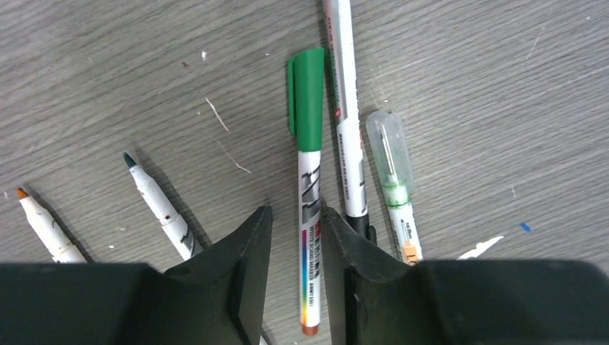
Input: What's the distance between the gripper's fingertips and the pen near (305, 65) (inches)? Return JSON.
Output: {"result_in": 2.7}
